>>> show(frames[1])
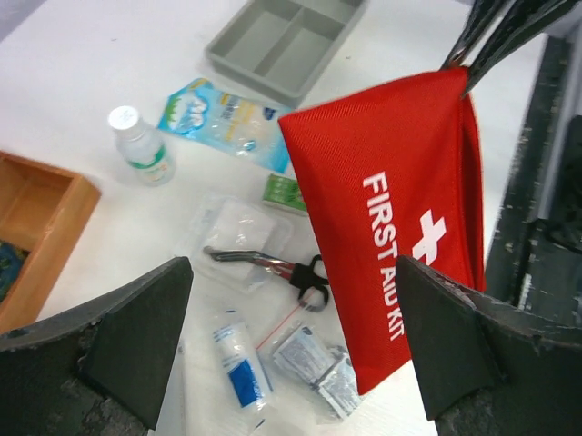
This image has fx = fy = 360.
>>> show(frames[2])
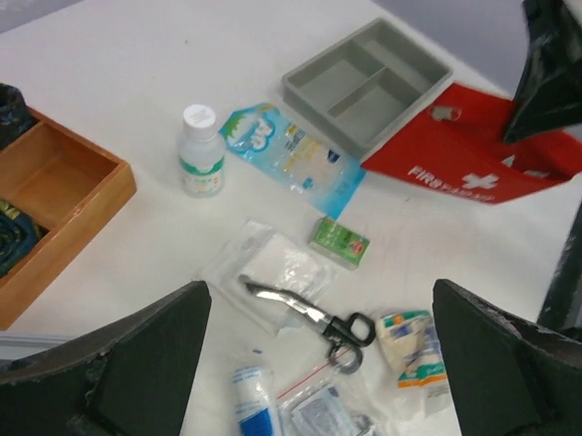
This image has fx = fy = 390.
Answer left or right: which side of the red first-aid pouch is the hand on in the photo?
Left.
